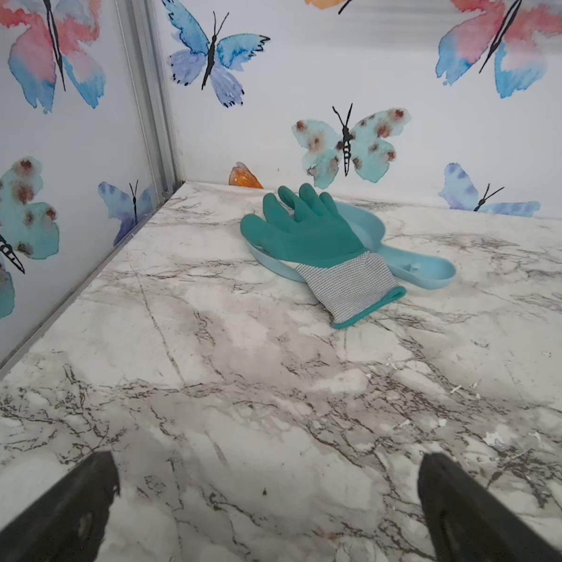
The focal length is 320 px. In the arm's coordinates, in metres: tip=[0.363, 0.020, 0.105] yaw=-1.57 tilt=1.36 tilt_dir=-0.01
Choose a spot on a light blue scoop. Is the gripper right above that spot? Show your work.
Light blue scoop: at (430, 272)
Where the gripper would land: (260, 560)
Offset right in the image ≈ 0.142 m
Offset up in the image ≈ 0.171 m
Image right, in the arm's axes = (cos(yaw), sin(yaw)) = (cos(-1.57), sin(-1.57)) = (0.001, -1.000)
Image up, in the arm's axes = (-sin(yaw), cos(yaw)) = (1.000, 0.001)
Move = offset right × image right + offset up × image up = 0.142 × (0.001, -1.000) + 0.171 × (1.000, 0.001) = (0.171, -0.142) m
Target = tip + move = (0.363, 0.020) + (0.171, -0.142) = (0.534, -0.122) m
Distance to move = √(0.171² + (-0.142)²) = 0.222 m
Lined up (within 0.02 m)? 0.222 ≥ 0.02, so no
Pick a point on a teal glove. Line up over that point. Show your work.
Teal glove: at (349, 277)
Where the gripper would land: (260, 560)
Offset right in the image ≈ 0.074 m
Offset up in the image ≈ 0.169 m
Image right, in the arm's axes = (cos(yaw), sin(yaw)) = (cos(-1.57), sin(-1.57)) = (0.001, -1.000)
Image up, in the arm's axes = (-sin(yaw), cos(yaw)) = (1.000, 0.001)
Move = offset right × image right + offset up × image up = 0.074 × (0.001, -1.000) + 0.169 × (1.000, 0.001) = (0.169, -0.074) m
Target = tip + move = (0.363, 0.020) + (0.169, -0.074) = (0.532, -0.054) m
Distance to move = √(0.169² + (-0.074)²) = 0.184 m
Lined up already (within 0.02 m)? 0.184 ≥ 0.02, so no
